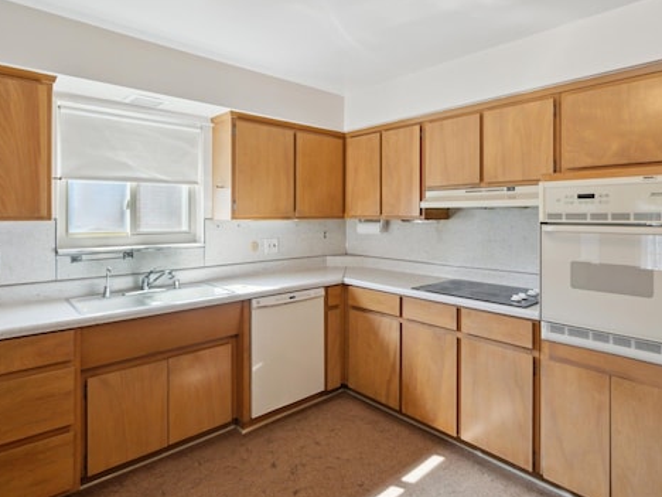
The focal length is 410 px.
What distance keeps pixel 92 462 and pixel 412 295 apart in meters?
1.97

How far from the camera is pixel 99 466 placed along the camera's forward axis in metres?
2.19

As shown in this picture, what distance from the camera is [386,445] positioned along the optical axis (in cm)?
254

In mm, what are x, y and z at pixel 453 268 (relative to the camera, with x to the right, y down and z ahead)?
(940, 148, 3051)

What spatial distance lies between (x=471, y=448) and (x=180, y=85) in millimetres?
2854

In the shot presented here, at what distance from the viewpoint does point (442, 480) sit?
7.23 feet

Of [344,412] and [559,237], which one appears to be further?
[344,412]

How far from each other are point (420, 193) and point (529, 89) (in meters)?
0.96

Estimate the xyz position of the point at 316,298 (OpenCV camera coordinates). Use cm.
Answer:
(-10, 36, 299)

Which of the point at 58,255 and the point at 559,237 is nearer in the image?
the point at 559,237

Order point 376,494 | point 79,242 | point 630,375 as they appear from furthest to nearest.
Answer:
1. point 79,242
2. point 376,494
3. point 630,375

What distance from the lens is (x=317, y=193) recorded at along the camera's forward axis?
11.0ft

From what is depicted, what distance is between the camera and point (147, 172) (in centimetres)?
277

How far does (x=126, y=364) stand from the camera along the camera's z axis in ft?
7.38

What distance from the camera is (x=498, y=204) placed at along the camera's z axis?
2361 mm

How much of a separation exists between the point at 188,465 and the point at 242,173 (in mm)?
1851

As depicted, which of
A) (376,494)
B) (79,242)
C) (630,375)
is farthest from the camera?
(79,242)

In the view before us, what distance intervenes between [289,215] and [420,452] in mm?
1864

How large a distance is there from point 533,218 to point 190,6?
7.67 ft

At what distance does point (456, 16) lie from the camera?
2.08 metres

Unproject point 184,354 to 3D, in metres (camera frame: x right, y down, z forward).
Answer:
(-0.85, 0.62, 2.45)

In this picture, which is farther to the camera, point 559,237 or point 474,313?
point 474,313

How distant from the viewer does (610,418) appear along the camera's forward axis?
182 centimetres
